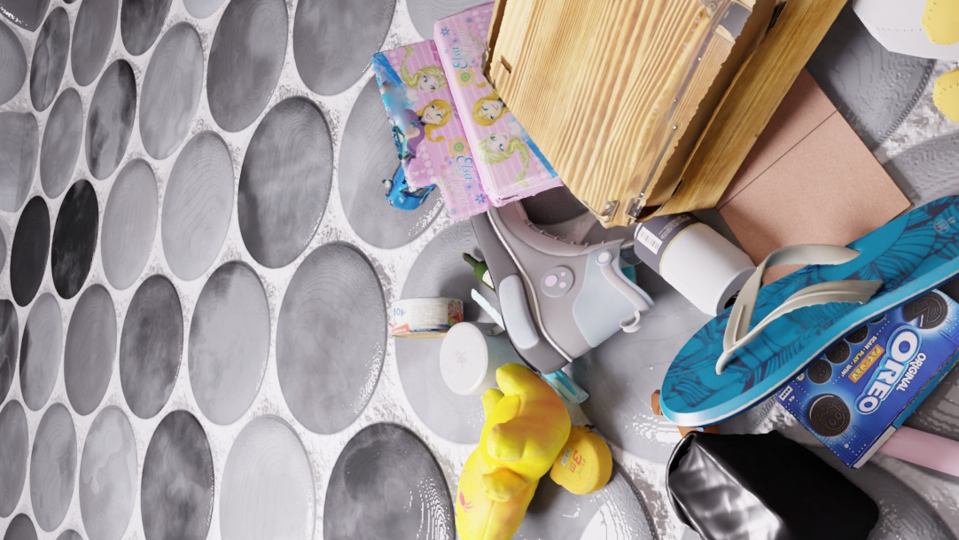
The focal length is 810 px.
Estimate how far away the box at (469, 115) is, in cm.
85.5
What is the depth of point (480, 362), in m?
0.871
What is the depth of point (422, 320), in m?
0.947
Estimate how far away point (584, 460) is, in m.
0.813
